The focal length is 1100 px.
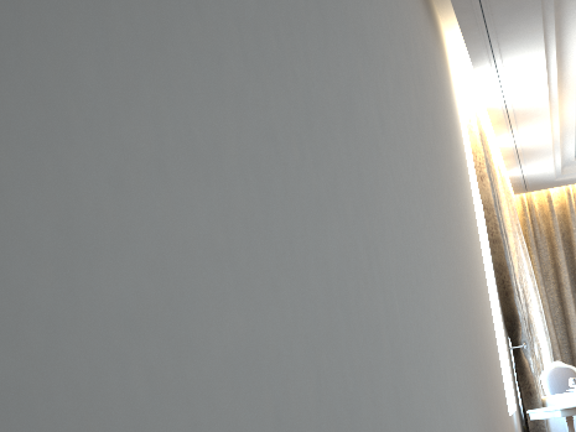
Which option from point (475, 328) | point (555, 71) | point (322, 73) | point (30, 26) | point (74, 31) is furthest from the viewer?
point (555, 71)

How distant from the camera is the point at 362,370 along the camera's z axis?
3.42 meters

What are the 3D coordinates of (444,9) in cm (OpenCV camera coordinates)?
(144, -191, 1023)

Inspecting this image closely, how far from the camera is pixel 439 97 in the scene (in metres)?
8.57

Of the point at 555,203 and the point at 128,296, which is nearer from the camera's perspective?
the point at 128,296

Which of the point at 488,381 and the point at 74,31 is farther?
the point at 488,381

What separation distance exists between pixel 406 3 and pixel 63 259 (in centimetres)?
605

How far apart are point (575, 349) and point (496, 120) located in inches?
246

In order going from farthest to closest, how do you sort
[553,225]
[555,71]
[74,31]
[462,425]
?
[553,225]
[555,71]
[462,425]
[74,31]

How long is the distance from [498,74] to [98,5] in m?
9.60

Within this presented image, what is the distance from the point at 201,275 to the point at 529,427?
413 inches

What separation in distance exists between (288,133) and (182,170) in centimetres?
98

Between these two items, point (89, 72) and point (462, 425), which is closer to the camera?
point (89, 72)

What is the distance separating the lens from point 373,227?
416 centimetres

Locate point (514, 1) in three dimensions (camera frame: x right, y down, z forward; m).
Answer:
(1.80, -1.70, 8.78)

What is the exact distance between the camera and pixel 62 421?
138 centimetres

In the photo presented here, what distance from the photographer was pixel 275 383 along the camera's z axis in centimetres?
240

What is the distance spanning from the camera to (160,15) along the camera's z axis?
2082mm

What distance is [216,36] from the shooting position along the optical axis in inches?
96.2

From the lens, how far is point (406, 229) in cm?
515

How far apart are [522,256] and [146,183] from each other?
15124 mm

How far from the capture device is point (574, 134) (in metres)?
15.1

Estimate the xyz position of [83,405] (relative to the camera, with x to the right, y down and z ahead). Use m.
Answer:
(-0.27, 0.25, 1.45)
